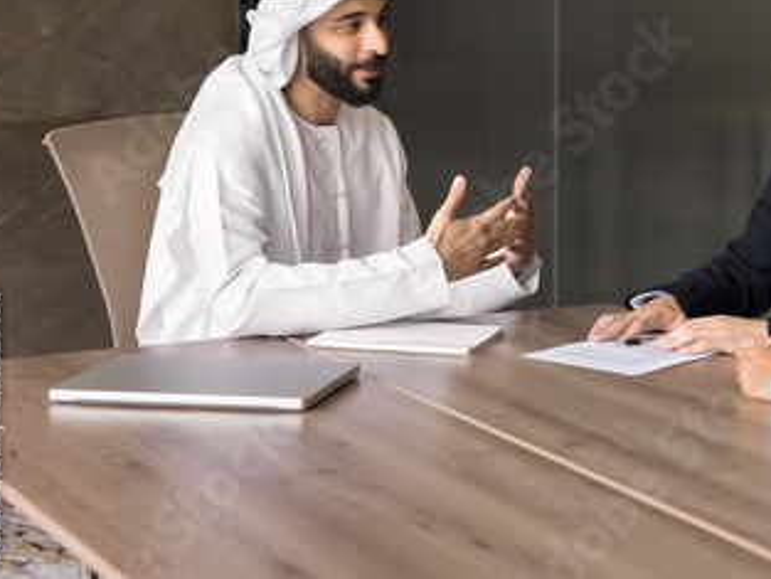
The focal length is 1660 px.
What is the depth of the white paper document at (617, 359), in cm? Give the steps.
Endpoints: (523, 355), (712, 355)
Real size ≈ 33.1 cm
Size in the image = 712 - 523 = 189 px
Depth = focal length × real size / size in the image = 1660 × 33.1 / 189 = 290.7 cm
